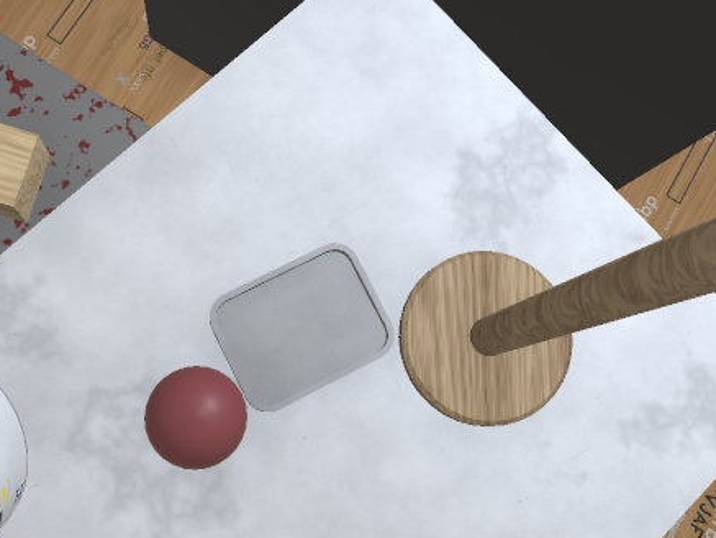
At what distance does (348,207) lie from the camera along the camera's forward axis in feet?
2.034

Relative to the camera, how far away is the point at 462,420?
597 millimetres

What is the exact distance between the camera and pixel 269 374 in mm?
593

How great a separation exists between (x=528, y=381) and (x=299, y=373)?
13.6cm

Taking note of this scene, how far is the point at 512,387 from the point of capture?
0.602 meters

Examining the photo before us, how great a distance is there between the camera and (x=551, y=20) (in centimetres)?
78.9

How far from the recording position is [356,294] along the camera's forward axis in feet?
1.997

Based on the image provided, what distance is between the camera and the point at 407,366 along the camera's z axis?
59.8 centimetres

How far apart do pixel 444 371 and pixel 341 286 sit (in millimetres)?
80

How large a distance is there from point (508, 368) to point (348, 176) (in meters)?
0.152

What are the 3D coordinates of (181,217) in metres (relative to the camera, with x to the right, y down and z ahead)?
(-0.107, -0.031, 0.604)

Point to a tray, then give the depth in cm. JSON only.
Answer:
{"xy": [300, 327], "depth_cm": 60.1}

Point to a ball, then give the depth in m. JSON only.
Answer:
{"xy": [195, 417], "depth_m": 0.531}

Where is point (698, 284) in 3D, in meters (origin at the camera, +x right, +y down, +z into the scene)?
(0.111, 0.005, 0.334)

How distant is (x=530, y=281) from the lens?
24.18 inches
